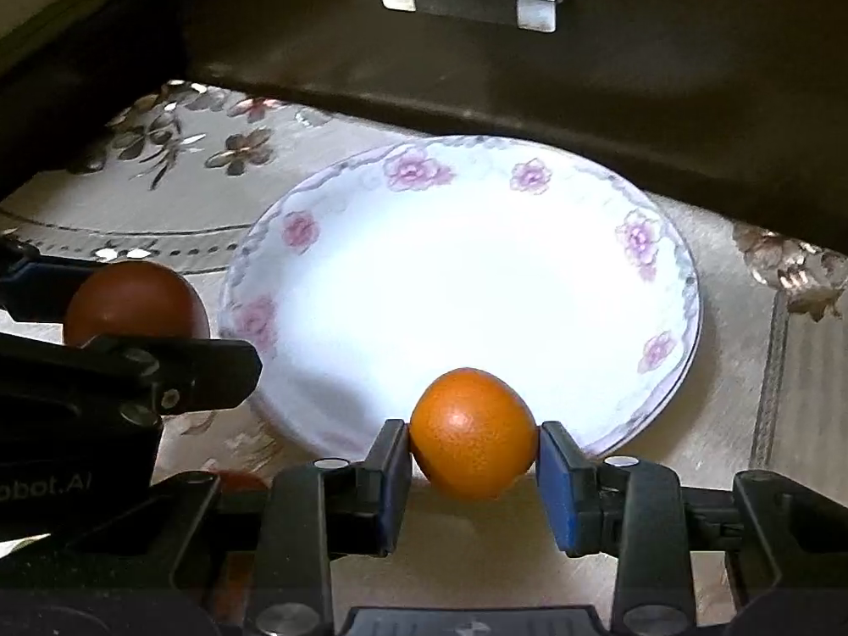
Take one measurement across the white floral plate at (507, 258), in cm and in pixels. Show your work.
Physical size ≈ 17.6 cm
Edge pixels: (221, 300), (698, 293)
Apparent size = √((698 - 221)² + (300 - 293)²) = 477 px
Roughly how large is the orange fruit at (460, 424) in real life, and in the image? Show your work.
Physical size ≈ 2.7 cm
Edge pixels: (426, 390), (515, 479)
Apparent size = √((515 - 426)² + (479 - 390)²) = 126 px
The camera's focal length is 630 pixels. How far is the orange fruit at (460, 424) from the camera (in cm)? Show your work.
Distance = focal length × physical size / apparent size = 630 × 2.7 / 126 = 13.5 cm
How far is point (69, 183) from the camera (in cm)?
32.3
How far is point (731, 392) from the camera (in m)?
0.228
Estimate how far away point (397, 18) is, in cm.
30.8
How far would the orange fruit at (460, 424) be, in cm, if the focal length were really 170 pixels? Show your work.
Distance = focal length × physical size / apparent size = 170 × 2.7 / 126 = 3.6 cm
